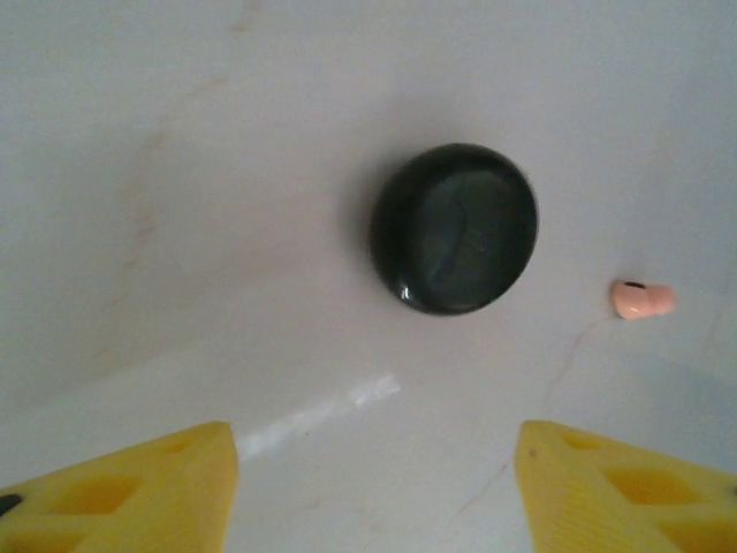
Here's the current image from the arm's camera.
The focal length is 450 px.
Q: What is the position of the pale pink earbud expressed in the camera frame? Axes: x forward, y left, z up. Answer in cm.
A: [18.0, -10.7, -1.0]
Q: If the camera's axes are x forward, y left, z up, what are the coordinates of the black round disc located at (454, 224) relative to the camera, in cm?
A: [11.5, -2.2, 1.3]
